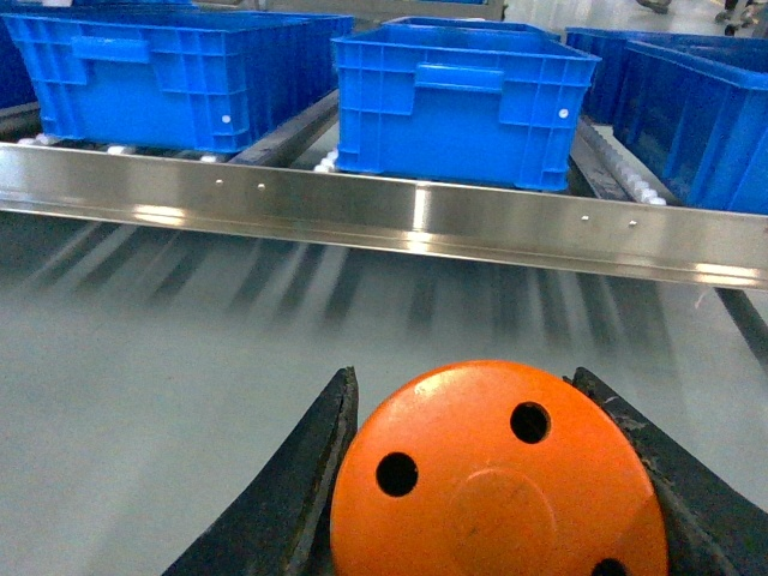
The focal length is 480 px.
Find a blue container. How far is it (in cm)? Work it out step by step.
Pixel: (460, 105)
Endpoints: (341, 92), (577, 116)
Size in pixels = sqrt((577 - 341)**2 + (116 - 92)**2) = 237 px
Real size ~ 30.3 cm
Distance from the camera = focal length * real size / size in pixels = 480 * 30.3 / 237 = 61.4 cm
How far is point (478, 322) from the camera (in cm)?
93.3
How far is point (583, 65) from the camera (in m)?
0.56
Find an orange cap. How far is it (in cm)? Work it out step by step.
Pixel: (489, 471)
Endpoints: (341, 468), (643, 468)
Size in pixels = 643 - 341 = 302 px
Real size ~ 4.4 cm
Distance from the camera = focal length * real size / size in pixels = 480 * 4.4 / 302 = 7.0 cm
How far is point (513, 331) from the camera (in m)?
0.92
